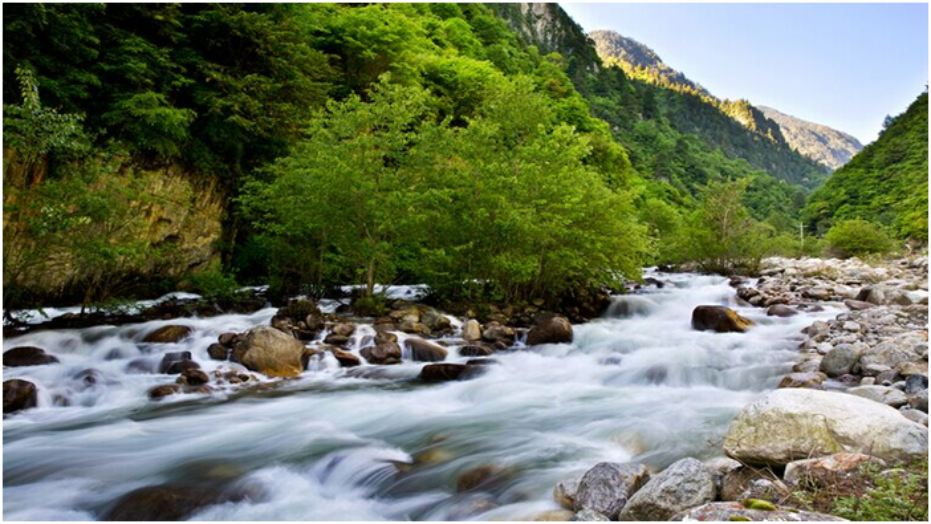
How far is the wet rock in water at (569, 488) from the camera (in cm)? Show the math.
Edges: (580, 471), (572, 510)
True span ≈ 31.8 cm
Span in the image = sqrt((580 - 572)^2 + (510 - 471)^2) = 40 px
Focal length ≈ 540 px
Depth = focal length * true span / span in the image = 540 * 31.8 / 40 = 429.3 cm
